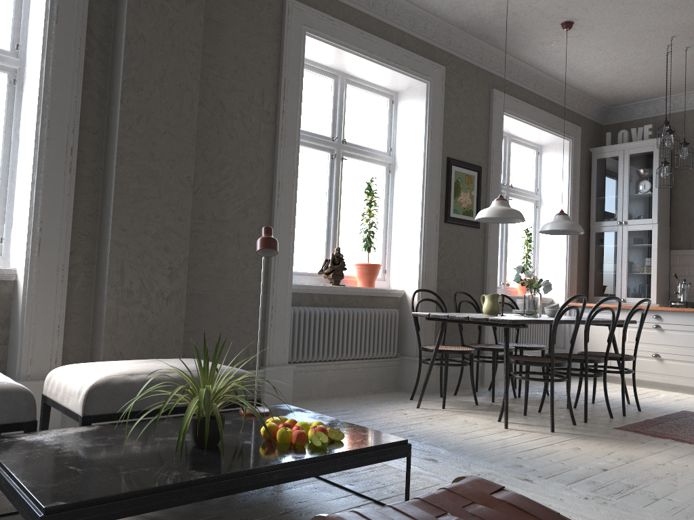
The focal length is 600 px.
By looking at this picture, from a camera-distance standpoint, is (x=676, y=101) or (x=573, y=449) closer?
(x=573, y=449)

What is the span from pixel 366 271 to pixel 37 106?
2.74m

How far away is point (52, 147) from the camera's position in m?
3.29

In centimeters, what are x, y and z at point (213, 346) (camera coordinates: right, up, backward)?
(-105, -57, -396)

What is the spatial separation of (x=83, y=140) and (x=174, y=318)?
1.14 meters

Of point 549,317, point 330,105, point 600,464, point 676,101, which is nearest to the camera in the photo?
point 600,464

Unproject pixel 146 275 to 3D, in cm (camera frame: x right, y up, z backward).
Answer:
(-131, -9, -346)

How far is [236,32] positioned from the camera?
161 inches

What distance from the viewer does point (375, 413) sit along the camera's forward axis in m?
4.30

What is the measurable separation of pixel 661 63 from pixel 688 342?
2.82 meters

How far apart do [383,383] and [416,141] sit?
2195 millimetres

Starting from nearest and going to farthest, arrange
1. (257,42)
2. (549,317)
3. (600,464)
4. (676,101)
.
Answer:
(600,464), (257,42), (549,317), (676,101)

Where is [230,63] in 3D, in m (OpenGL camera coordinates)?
(-0.96, 1.34, -4.07)

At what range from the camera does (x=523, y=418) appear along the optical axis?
14.3ft

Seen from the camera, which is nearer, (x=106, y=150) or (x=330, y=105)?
(x=106, y=150)

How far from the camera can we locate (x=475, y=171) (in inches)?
231

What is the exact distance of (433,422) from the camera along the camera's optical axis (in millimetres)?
4063

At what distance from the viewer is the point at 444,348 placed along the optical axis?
4.89 m

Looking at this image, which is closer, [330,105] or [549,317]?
[549,317]

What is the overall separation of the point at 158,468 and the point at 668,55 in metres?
5.95

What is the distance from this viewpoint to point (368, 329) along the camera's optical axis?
5.05 meters

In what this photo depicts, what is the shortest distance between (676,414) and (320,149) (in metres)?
3.59

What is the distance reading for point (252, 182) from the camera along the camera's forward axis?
13.7 ft
